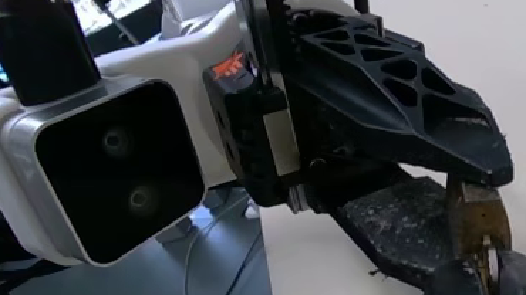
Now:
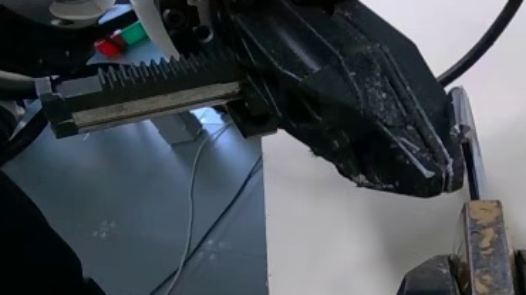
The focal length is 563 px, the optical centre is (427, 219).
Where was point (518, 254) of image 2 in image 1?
on the gripper
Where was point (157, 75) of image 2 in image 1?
moved
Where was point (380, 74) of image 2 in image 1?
moved
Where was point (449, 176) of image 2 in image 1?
moved
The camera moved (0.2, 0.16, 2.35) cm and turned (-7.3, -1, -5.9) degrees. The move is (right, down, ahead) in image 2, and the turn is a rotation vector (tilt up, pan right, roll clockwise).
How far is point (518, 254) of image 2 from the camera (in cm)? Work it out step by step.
Match in image 1: it moves with the camera, so can't triangulate
Depth by eye ≈ 9.9 cm
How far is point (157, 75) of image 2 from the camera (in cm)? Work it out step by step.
Match in image 1: it moved, so can't triangulate
Depth by eye ≈ 13.6 cm
